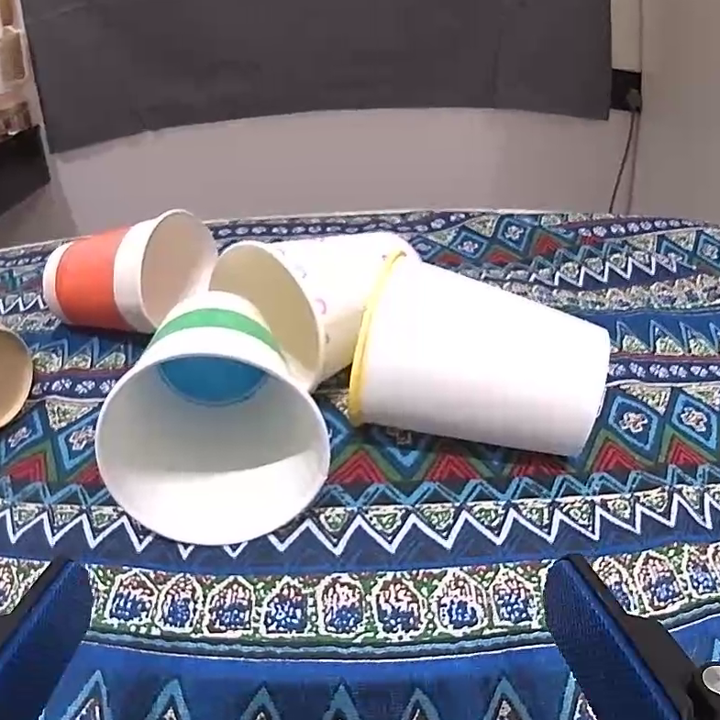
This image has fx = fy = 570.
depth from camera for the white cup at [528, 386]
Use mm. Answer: 189 mm
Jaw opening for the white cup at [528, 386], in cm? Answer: 5.8 cm
